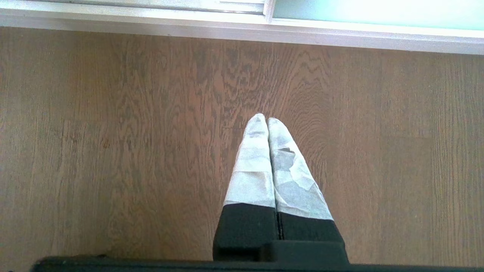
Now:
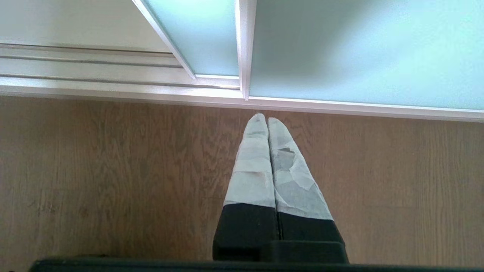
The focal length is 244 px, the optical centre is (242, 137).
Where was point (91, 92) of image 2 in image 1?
[115, 18]
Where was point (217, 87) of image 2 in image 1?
[240, 11]
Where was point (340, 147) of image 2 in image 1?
[357, 79]
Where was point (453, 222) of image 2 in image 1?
[468, 153]
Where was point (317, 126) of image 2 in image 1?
[335, 59]
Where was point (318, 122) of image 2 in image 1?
[336, 55]
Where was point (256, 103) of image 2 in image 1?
[276, 31]
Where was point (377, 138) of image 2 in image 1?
[394, 70]
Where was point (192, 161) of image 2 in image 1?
[213, 91]
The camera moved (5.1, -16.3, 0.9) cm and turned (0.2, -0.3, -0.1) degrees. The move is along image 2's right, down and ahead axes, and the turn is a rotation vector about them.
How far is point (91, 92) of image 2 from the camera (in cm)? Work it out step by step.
In image 1: (115, 18)
Lens distortion: small
Corrected for the turn = (115, 18) rotated by (-0.2, 0.3, 0.1) degrees = (117, 19)
Parallax in y = 19 - 92 = -73 px
Pixels from centre = 19 - 137 = -118 px
Depth = (focal length · move down - pixels from centre · move ahead) / parallax = (244 · (-16.3) - (-118) · 0.9) / (-73) = (-3977.2 - (-106.2)) / (-73) = -3871 / (-73) = 53.0 cm
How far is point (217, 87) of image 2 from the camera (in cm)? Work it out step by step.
In image 1: (240, 11)
Lens distortion: small
Corrected for the turn = (240, 11) rotated by (-0.2, 0.3, 0.1) degrees = (241, 12)
Parallax in y = 12 - 87 = -75 px
Pixels from centre = 12 - 137 = -125 px
Depth = (focal length · move down - pixels from centre · move ahead) / parallax = (244 · (-16.3) - (-125) · 0.9) / (-75) = (-3977.2 - (-112.5)) / (-75) = -3864.7 / (-75) = 51.5 cm
